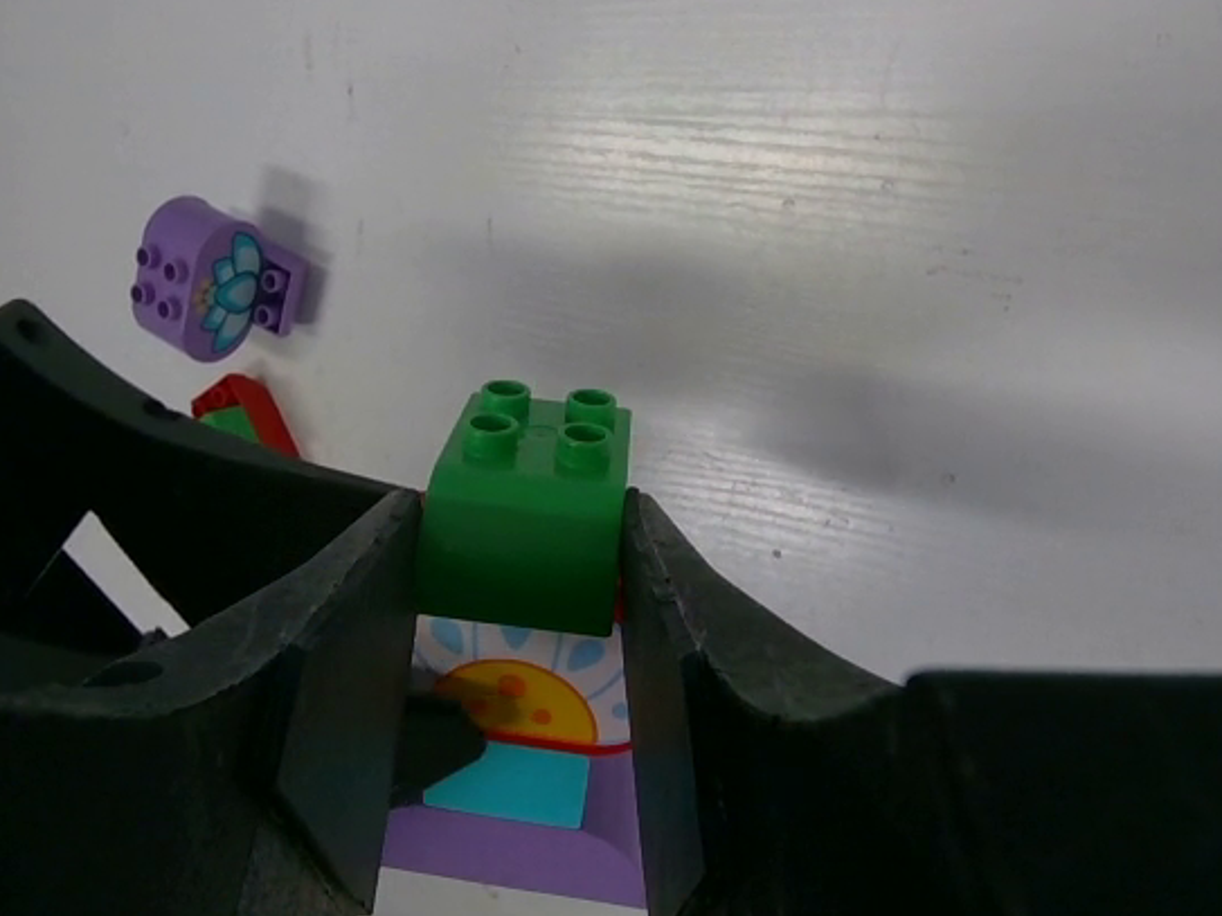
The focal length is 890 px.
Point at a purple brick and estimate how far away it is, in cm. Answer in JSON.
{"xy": [210, 282], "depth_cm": 35.1}
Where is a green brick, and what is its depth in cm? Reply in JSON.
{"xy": [529, 473], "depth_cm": 14.3}
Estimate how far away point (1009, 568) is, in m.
0.274
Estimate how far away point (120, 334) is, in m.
0.454
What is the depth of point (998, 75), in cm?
25.2
